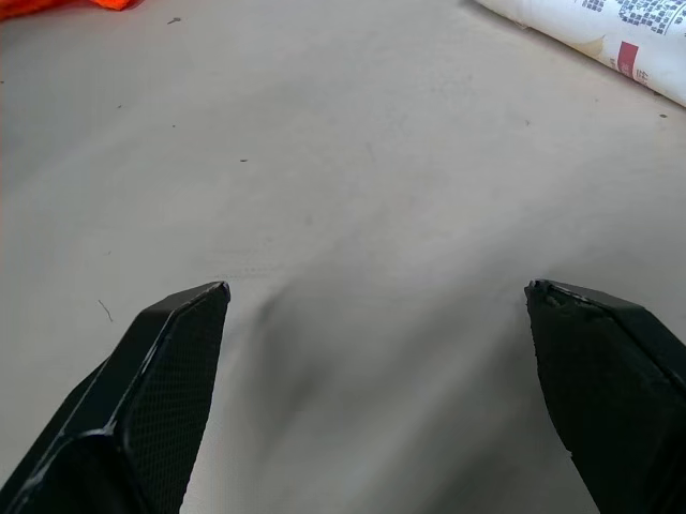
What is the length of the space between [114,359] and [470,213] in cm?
10.0

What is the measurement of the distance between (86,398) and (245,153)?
4.65 inches

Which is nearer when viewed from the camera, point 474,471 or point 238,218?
point 474,471

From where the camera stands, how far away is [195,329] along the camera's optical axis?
80 mm

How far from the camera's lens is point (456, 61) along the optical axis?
167 millimetres

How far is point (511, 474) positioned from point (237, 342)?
73 mm

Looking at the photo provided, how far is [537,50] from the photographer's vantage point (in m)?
0.159

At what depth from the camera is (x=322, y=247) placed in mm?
129

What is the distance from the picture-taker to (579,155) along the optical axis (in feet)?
0.424

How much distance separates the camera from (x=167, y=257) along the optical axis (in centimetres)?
13.8

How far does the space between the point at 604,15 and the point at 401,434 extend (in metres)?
0.151

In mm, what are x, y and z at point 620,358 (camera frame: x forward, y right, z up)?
(65, 44, -16)

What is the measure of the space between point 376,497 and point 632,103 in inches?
5.54

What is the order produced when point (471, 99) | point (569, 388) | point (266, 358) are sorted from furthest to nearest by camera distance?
1. point (471, 99)
2. point (266, 358)
3. point (569, 388)

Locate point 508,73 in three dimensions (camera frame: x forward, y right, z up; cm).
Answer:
(15.6, 6.4, 6.8)

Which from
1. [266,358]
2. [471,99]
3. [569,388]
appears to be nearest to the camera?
[569,388]

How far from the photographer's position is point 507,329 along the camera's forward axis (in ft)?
0.339

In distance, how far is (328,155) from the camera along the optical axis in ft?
0.496

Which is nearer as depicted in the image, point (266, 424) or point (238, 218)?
point (266, 424)

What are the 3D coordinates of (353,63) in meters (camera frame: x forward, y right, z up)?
(0.181, 0.007, 0.083)

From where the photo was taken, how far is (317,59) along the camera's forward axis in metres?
0.189
